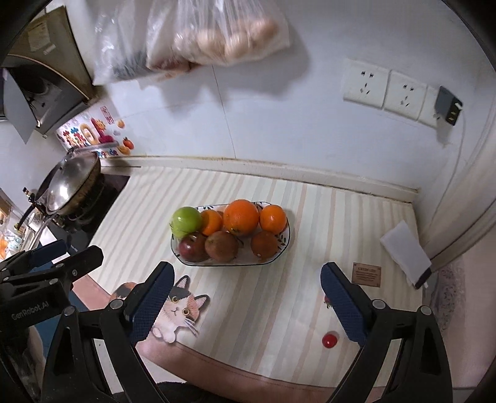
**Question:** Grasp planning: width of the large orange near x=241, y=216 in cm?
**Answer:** Roughly 7 cm.

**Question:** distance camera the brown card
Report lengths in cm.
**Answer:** Roughly 34 cm.

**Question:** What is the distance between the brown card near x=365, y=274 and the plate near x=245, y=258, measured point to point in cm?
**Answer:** Roughly 27 cm.

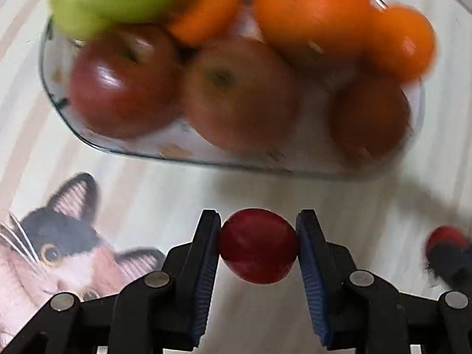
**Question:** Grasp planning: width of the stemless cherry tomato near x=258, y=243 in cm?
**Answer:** Roughly 3 cm.

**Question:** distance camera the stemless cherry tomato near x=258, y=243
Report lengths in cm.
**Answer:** Roughly 11 cm.

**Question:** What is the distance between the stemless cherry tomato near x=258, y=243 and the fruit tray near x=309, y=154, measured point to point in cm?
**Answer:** Roughly 10 cm.

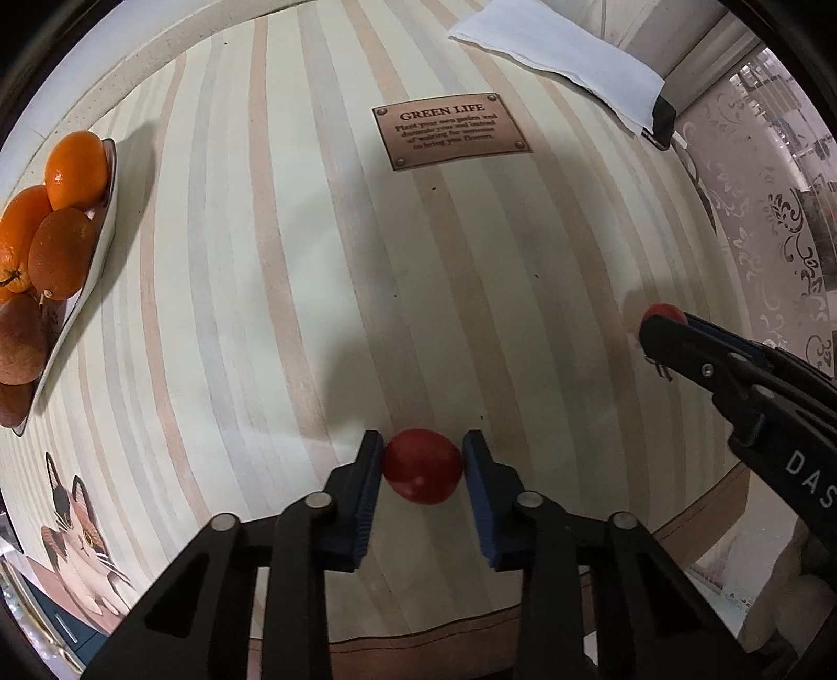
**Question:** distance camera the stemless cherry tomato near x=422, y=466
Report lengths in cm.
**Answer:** Roughly 11 cm.

